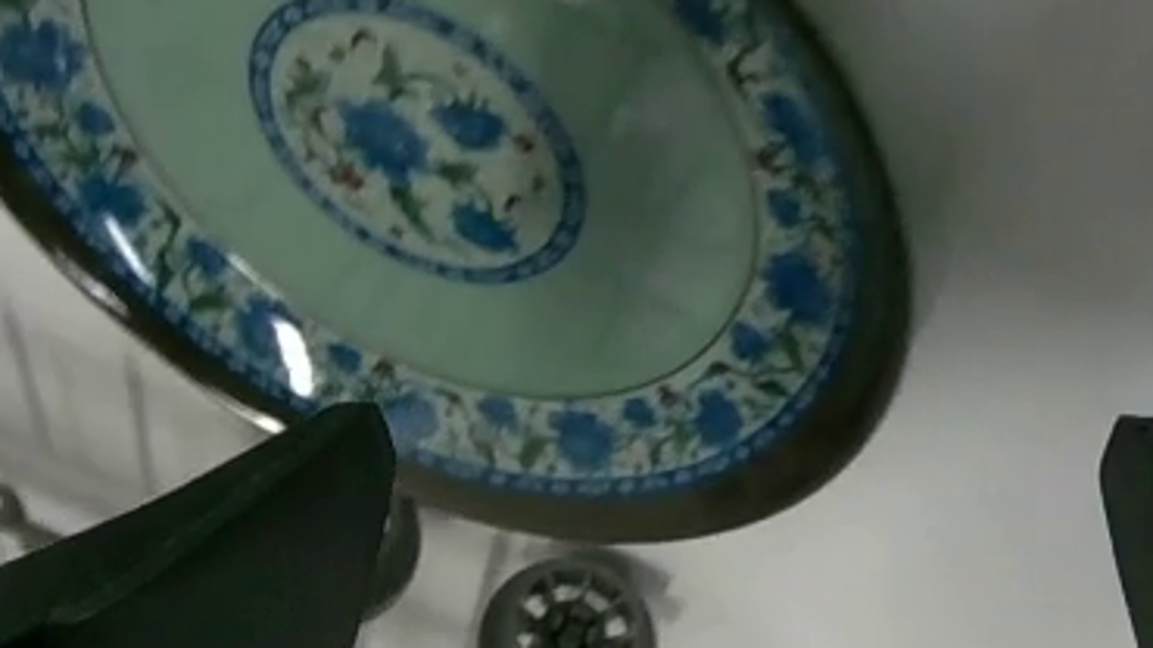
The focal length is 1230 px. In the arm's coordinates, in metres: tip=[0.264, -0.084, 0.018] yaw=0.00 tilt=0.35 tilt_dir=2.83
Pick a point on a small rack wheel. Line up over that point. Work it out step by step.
Small rack wheel: pixel (568, 637)
Where the gripper would land: (807, 281)
Gap right in the picture ≈ -0.049 m
Gap up in the picture ≈ -0.115 m
Picture right, in the arm's axes = (cos(yaw), sin(yaw)) = (cos(0.00), sin(0.00)) = (1.000, 0.000)
Picture up, in the arm's axes = (-sin(yaw), cos(yaw)) = (0.000, 1.000)
Move = gap right × picture right + gap up × picture up = -0.049 × (1.000, 0.000) + (-0.115) × (0.000, 1.000) = (-0.049, -0.115) m
New position = tip + move = (0.264, -0.084) + (-0.049, -0.115) = (0.215, -0.199) m
Length of the move = √((-0.049)² + (-0.115)²) = 0.125 m
Lined up before the move (within 0.02 m)? 0.125 ≥ 0.02, so no
